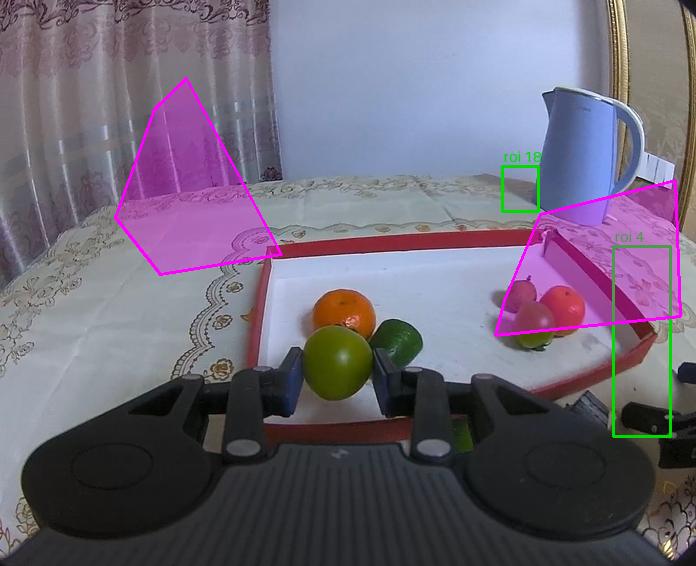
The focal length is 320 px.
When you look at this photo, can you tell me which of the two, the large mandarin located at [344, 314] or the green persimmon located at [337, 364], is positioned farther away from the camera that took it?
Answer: The large mandarin
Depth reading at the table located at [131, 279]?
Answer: 0.31 m
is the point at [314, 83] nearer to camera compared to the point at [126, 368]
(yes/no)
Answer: No
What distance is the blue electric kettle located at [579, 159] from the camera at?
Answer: 0.40 m
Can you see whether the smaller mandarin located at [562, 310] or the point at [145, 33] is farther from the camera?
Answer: The point at [145, 33]
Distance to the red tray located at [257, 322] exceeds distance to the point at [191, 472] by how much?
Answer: 0.16 m
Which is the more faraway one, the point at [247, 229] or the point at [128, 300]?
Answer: The point at [247, 229]
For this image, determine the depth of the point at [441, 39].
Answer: 0.82 m
